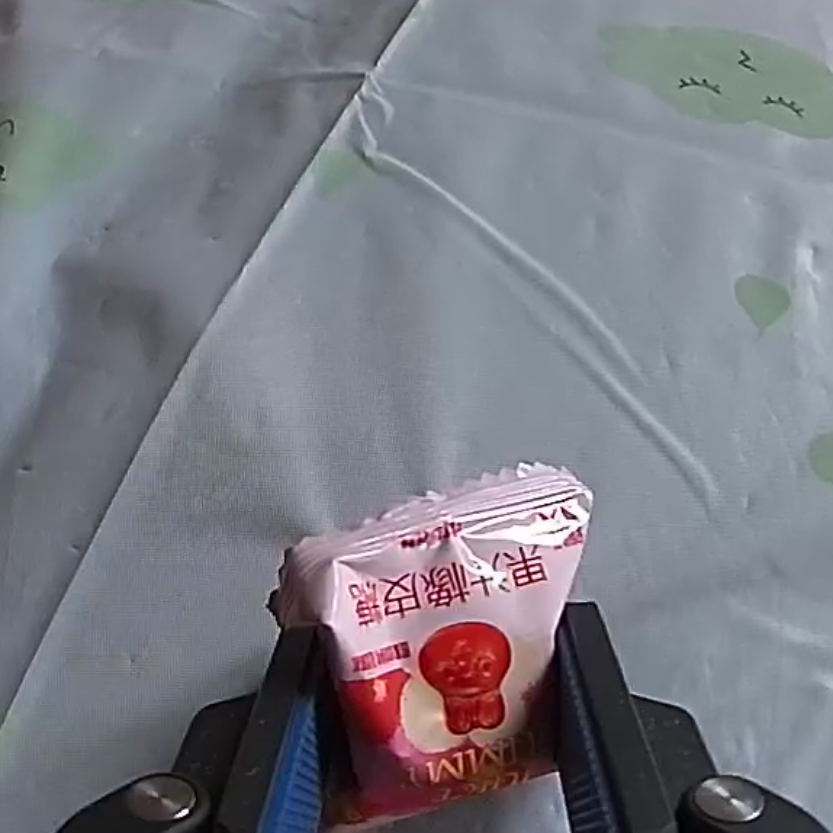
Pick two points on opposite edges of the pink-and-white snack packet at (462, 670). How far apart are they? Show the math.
Physical size ≈ 3.9 cm
Endpoints: (414, 499), (496, 788)
Size in the image = sqrt((496 - 414)^2 + (788 - 499)^2) = 300 px
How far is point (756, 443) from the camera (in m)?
0.147
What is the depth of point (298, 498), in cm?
14.5
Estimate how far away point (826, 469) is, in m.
0.144
